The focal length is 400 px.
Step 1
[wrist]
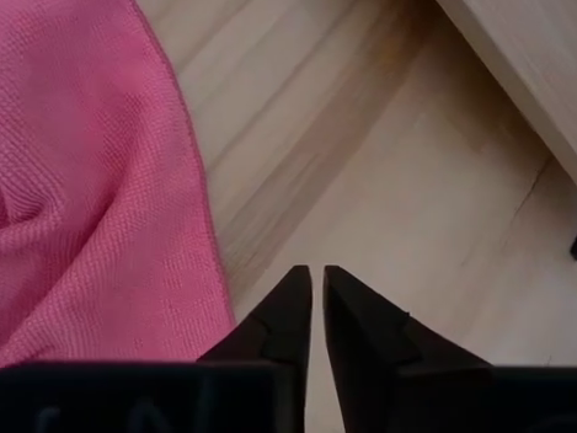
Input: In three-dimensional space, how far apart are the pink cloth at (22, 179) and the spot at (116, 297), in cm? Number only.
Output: 5.5
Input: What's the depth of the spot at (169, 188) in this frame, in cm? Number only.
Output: 16.4
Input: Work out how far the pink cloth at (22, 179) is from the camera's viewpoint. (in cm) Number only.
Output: 12.7
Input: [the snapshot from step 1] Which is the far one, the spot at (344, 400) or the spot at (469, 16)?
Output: spot at (469, 16)
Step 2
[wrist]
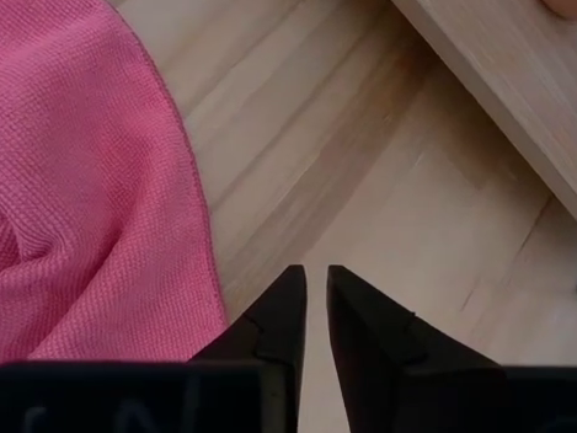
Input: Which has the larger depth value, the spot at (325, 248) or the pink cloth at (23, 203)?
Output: spot at (325, 248)
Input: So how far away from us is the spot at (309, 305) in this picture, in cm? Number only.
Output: 20.3
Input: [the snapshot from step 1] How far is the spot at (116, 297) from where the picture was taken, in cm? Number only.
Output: 15.5
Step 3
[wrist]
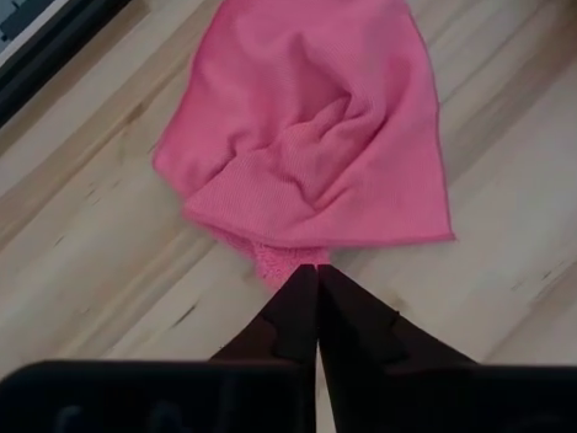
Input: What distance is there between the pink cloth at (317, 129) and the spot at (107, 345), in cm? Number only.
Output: 22.3
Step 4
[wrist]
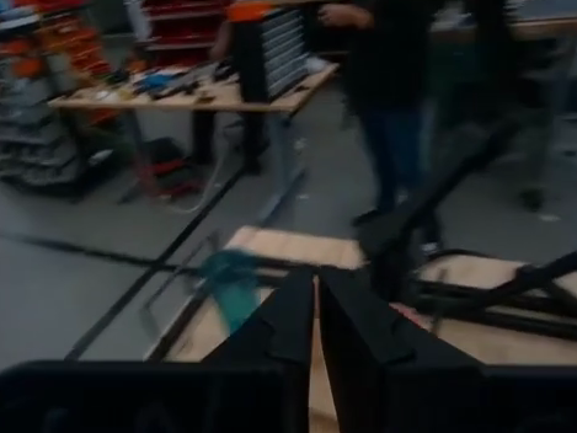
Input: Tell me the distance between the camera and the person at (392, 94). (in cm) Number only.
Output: 172.8
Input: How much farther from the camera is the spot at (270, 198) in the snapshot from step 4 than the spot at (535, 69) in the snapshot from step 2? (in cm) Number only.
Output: 275.5
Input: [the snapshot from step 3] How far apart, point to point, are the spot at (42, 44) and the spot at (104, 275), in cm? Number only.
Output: 17.7
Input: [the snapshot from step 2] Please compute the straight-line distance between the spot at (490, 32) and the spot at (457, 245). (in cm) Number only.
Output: 11.6
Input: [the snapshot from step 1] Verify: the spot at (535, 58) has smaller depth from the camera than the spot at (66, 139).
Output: Nope.
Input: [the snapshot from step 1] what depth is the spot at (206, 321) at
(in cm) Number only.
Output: 17.6
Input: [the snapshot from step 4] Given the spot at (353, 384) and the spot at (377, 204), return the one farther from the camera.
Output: spot at (377, 204)
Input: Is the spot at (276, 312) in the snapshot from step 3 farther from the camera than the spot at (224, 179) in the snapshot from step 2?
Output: Nope.
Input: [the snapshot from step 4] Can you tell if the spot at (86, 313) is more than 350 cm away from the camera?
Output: Nope.
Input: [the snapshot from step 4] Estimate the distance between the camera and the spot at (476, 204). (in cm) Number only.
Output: 256.8
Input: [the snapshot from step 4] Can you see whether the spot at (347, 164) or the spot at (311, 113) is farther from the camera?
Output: spot at (311, 113)
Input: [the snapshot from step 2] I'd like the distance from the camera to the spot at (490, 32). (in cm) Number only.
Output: 20.0
